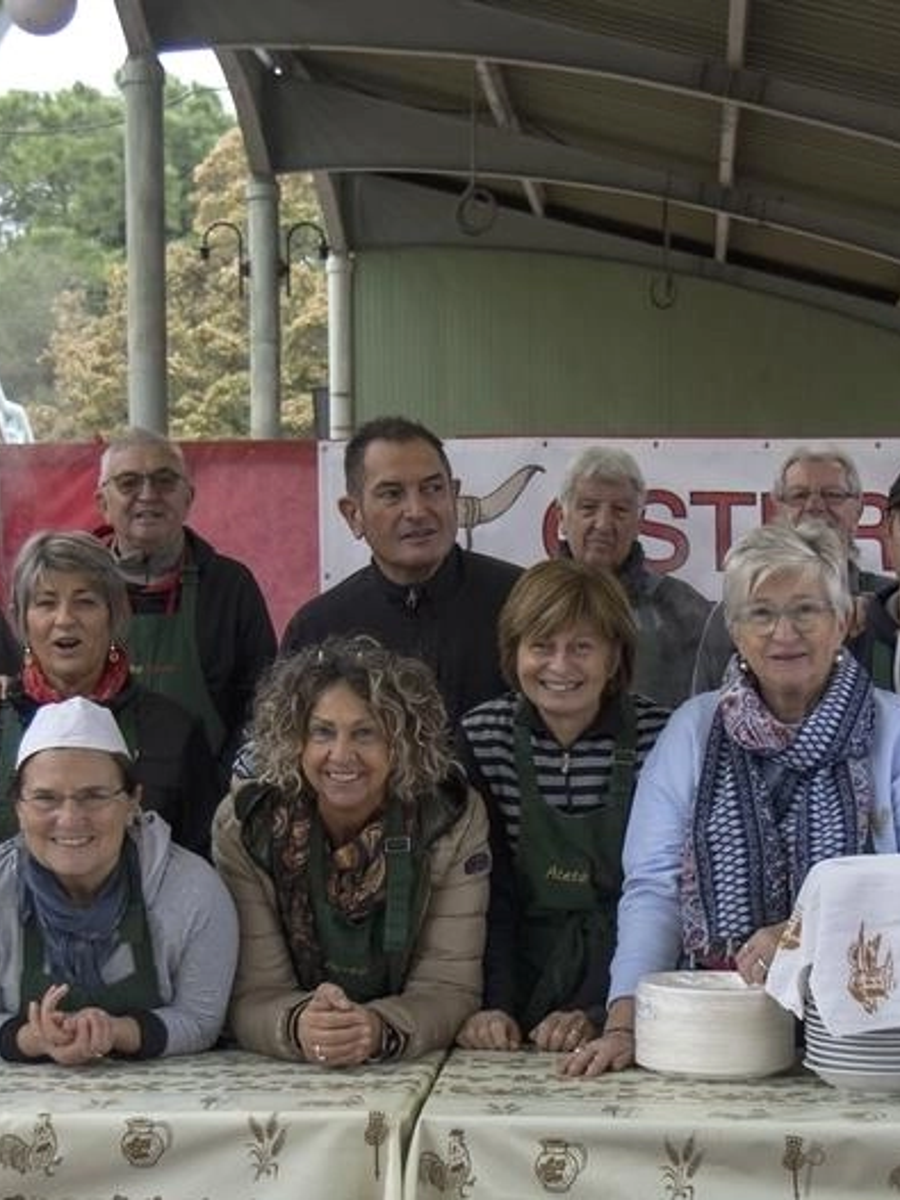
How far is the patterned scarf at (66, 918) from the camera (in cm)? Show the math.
Opposite edges: (126, 837), (57, 982)
Real span ≈ 25.3 cm
Span in pixels = √((126 - 57)² + (982 - 837)²) = 161 px
Focal length ≈ 1910 px
Depth = focal length × real span / span in pixels = 1910 × 25.3 / 161 = 300.1 cm
